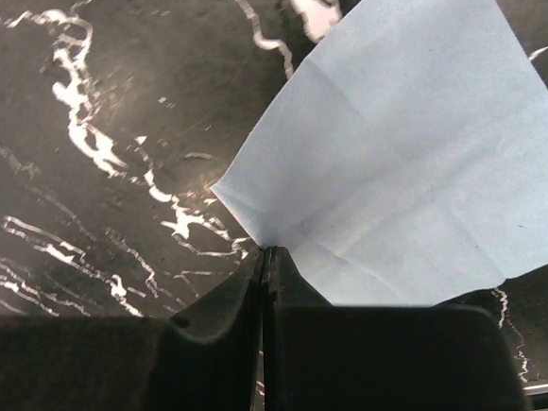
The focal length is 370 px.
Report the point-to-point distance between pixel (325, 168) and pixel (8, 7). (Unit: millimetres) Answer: 122
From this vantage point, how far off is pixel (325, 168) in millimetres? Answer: 143
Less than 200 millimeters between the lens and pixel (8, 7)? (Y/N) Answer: Y
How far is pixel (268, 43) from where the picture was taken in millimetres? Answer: 119
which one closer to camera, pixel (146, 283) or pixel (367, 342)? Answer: pixel (367, 342)
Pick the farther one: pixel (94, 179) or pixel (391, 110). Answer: pixel (94, 179)
